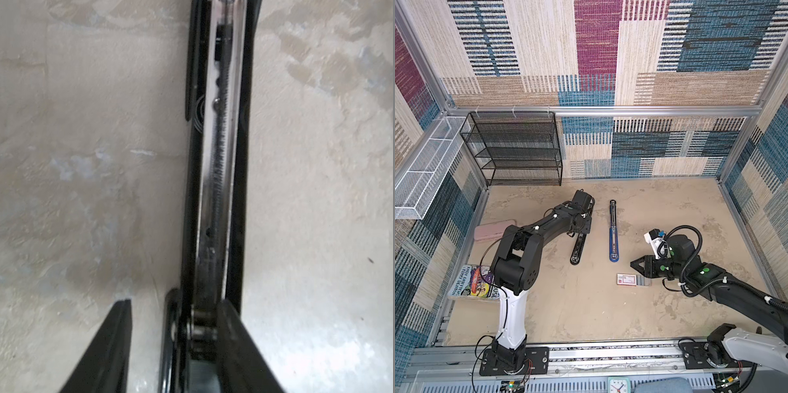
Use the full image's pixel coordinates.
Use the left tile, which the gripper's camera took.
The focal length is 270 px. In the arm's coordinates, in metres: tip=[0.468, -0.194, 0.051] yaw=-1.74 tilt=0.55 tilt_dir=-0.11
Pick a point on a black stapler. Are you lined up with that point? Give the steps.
Black stapler: pixel (222, 118)
Where the gripper would land: (171, 285)
Gap right in the image ≈ 0.022 m
Gap up in the image ≈ 0.068 m
Image right, in the arm's axes = (cos(yaw), sin(yaw)) = (cos(-1.74), sin(-1.74)) = (-0.168, -0.986)
Image up, in the arm's axes = (-sin(yaw), cos(yaw)) = (0.986, -0.168)
Move = gap right × image right + gap up × image up = 0.022 × (-0.168, -0.986) + 0.068 × (0.986, -0.168) = (0.063, -0.033) m
New position = tip + move = (0.468, -0.194) + (0.063, -0.033) = (0.531, -0.227) m
Distance to move = √(0.063² + (-0.033)²) = 0.071 m
Lined up (within 0.02 m)? 0.071 ≥ 0.02, so no
